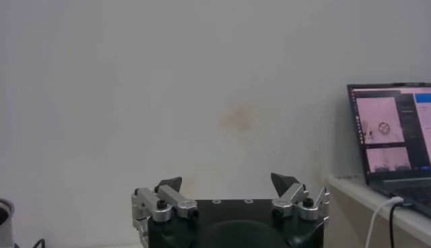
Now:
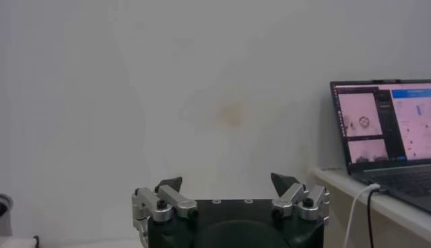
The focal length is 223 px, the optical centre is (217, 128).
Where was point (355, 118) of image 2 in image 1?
[374, 124]
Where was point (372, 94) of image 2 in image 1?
[393, 98]
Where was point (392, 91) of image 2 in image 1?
[415, 95]
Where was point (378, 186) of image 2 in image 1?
[401, 200]
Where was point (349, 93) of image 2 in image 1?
[368, 97]
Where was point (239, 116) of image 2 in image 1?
[249, 120]
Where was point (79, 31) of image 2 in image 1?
[86, 31]
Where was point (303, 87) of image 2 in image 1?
[318, 90]
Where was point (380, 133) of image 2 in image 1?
[402, 140]
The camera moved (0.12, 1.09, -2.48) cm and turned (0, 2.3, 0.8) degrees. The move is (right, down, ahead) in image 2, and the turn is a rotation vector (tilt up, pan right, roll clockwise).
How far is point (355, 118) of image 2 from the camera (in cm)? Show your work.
Match in image 1: (374, 124)
Lens distortion: small
With the camera's turn undone = (374, 124) rotated by (0, -2.3, -0.8) degrees = (361, 122)
Shift in x = 361 - 355 = 6 px, too small to triangulate
Depth by eye ≈ 58.4 cm
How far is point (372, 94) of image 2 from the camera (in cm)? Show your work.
Match in image 1: (393, 98)
Lens distortion: small
With the camera's turn undone = (393, 98) rotated by (0, -2.3, -0.8) degrees = (378, 97)
Shift in x = 378 - 372 = 6 px, too small to triangulate
Depth by eye ≈ 60.9 cm
